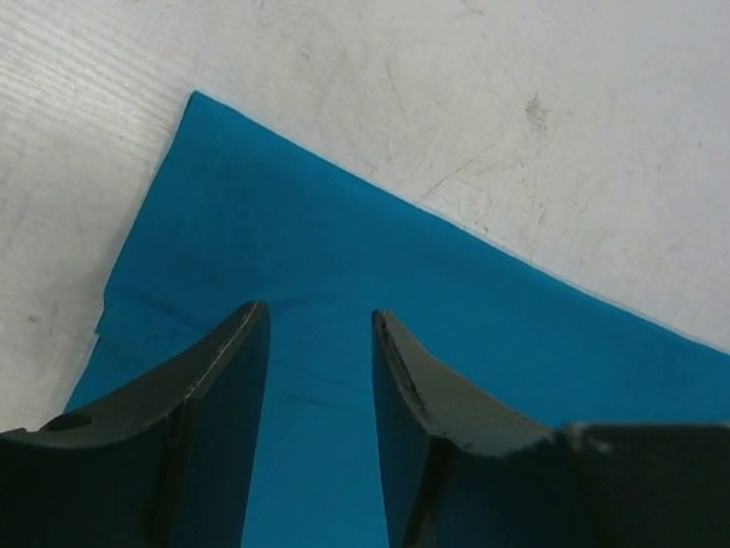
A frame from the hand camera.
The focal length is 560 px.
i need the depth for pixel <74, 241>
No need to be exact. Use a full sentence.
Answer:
From the lens, pixel <74, 241> is about 20 centimetres away.
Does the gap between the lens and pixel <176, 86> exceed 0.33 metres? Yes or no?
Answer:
No.
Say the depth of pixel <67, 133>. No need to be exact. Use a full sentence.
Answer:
The distance from the camera to pixel <67, 133> is 19 centimetres.
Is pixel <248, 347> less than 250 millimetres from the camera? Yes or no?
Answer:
Yes.
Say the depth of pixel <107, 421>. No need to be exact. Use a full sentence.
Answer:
Pixel <107, 421> has a depth from the camera of 7 centimetres.
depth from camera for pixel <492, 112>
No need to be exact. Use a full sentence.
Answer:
Pixel <492, 112> is at a depth of 28 centimetres.
